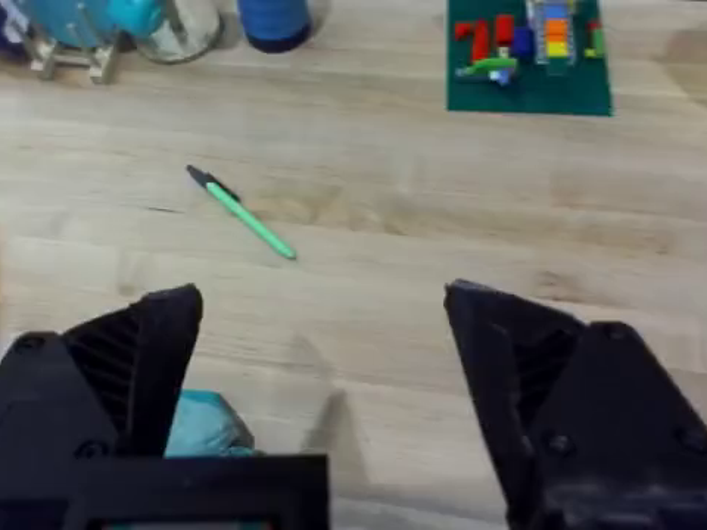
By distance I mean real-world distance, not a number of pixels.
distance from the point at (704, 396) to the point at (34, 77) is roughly 71.8 centimeters
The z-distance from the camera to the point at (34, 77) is 57.9 centimeters.
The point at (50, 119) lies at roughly 55.6 centimeters from the camera.
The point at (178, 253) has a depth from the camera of 49.3 centimeters.
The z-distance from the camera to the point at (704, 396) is 43.8 centimeters.
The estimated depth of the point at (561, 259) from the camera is 48.3 centimeters.
